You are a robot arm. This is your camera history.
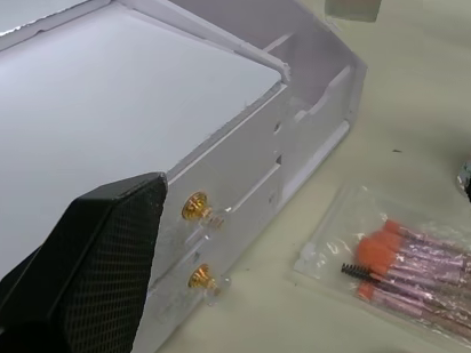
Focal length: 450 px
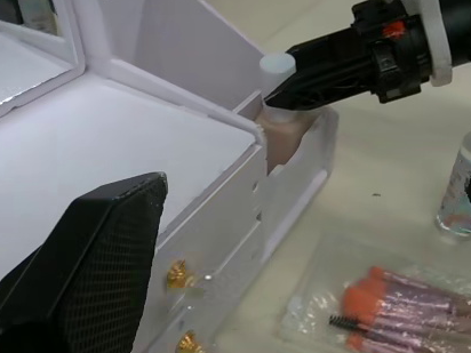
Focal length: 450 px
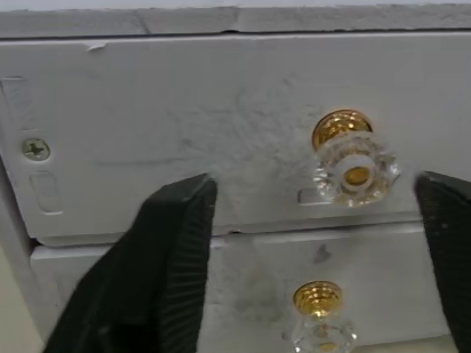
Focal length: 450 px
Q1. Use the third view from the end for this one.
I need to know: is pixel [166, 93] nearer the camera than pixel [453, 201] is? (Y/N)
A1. Y

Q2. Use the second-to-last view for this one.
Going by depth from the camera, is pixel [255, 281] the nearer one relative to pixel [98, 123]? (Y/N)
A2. N

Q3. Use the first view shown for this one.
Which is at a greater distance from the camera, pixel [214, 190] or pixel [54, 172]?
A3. I'd go with pixel [214, 190].

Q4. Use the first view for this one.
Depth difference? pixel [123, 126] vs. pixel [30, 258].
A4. Around 5.0 inches deeper.

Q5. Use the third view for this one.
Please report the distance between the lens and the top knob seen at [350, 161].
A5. Its depth is about 3.5 inches.

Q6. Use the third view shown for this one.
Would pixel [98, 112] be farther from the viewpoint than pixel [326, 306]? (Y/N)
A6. N

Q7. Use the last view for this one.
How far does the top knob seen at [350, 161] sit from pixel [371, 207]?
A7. 1.2 inches

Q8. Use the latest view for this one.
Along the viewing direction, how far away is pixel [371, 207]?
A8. About 4.4 inches from the camera.

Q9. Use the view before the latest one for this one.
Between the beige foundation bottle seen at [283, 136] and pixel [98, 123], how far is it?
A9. approx 5.1 inches

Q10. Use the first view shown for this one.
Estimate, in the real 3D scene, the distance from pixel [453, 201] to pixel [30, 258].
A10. Estimated: 12.0 inches.

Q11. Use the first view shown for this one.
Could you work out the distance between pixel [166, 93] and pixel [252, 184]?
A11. Best guess: 2.7 inches.

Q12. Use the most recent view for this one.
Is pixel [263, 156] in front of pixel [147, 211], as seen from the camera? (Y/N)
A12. N

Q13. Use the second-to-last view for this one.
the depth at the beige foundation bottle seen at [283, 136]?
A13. Around 12.6 inches.

